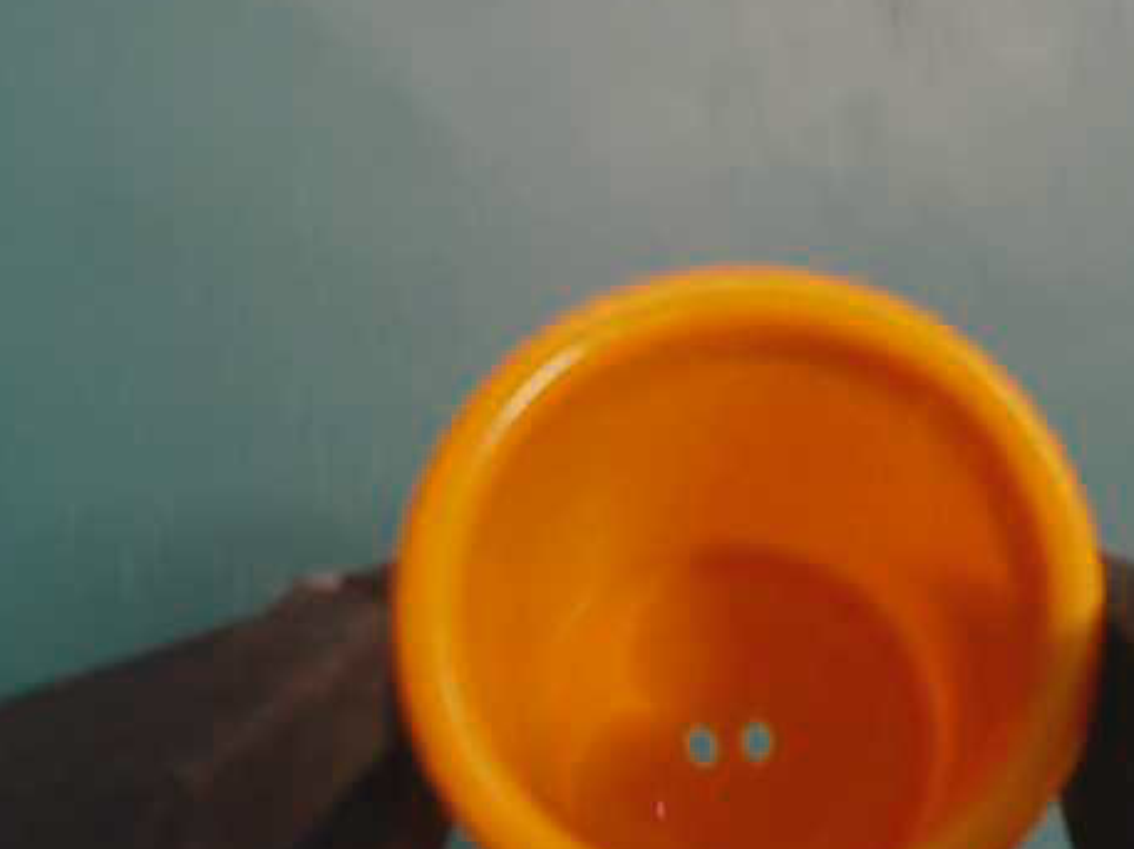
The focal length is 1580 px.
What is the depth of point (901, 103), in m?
0.280
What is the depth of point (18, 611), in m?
0.249
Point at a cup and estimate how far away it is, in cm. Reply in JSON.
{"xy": [748, 611], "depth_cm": 15.7}
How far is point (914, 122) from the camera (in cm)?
27.8
